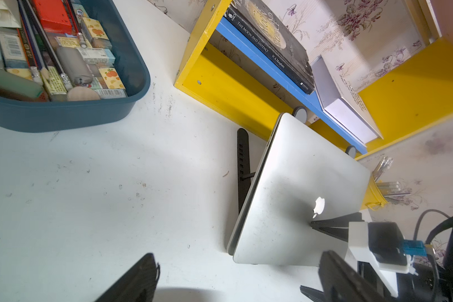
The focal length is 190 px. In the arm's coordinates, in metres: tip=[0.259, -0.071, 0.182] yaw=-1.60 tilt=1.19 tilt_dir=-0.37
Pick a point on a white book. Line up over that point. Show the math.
White book: at (344, 107)
Spot straight below the gripper: (138, 277)
Error right in the picture ≈ 0.292 m
Error up in the picture ≈ 0.302 m
Picture right, in the arm's axes = (cos(yaw), sin(yaw)) = (cos(-1.60), sin(-1.60)) = (-0.029, -1.000)
Picture up, in the arm's axes = (-sin(yaw), cos(yaw)) = (1.000, -0.029)
Move = error right × picture right + error up × picture up = 0.292 × (-0.029, -1.000) + 0.302 × (1.000, -0.029) = (0.294, -0.301) m
Goal = tip + move = (0.259, -0.071) + (0.294, -0.301) = (0.553, -0.372) m
Length of the move = √(0.294² + (-0.301)²) = 0.421 m
Lined up before the move (within 0.02 m)? 0.421 ≥ 0.02, so no
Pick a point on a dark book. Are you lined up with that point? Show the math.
Dark book: at (249, 14)
Spot straight below the gripper: (138, 277)
Error right in the picture ≈ 0.029 m
Error up in the picture ≈ 0.346 m
Picture right, in the arm's axes = (cos(yaw), sin(yaw)) = (cos(-1.60), sin(-1.60)) = (-0.029, -1.000)
Picture up, in the arm's axes = (-sin(yaw), cos(yaw)) = (1.000, -0.029)
Move = error right × picture right + error up × picture up = 0.029 × (-0.029, -1.000) + 0.346 × (1.000, -0.029) = (0.345, -0.039) m
Goal = tip + move = (0.259, -0.071) + (0.345, -0.039) = (0.604, -0.110) m
Length of the move = √(0.345² + (-0.039)²) = 0.347 m
Lined up (within 0.02 m)? 0.347 ≥ 0.02, so no
